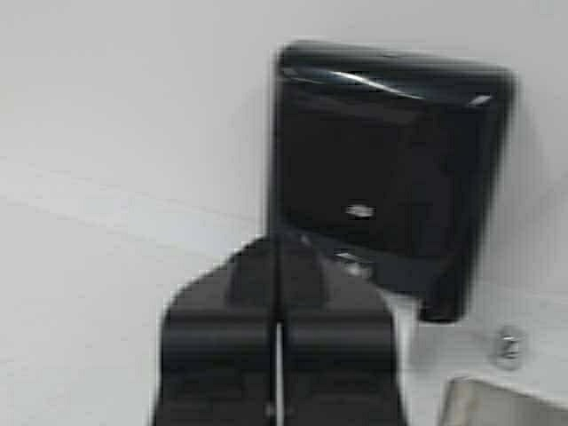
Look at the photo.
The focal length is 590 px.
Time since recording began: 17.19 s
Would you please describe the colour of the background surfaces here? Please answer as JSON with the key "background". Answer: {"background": "plain white or very pale surfaces"}
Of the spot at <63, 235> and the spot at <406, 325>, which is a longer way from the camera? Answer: the spot at <63, 235>
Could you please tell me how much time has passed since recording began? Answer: 17.19 s have passed since recording began.
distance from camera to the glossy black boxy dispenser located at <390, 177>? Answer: 0.71 metres
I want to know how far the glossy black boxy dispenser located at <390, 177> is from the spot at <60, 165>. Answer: 0.69 metres
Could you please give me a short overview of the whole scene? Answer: A glossy black, boxy dispenser stands out against a plain, pale background, with the dark gripper reaching in from the bottom of the view. Towards the lower right there are a small silvery object and the corner of a greyish metallic-looking item. The picture is somewhat blurry.
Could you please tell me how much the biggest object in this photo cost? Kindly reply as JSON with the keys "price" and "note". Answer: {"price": null, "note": "I'm sorry, but the price can't be told from the photo."}
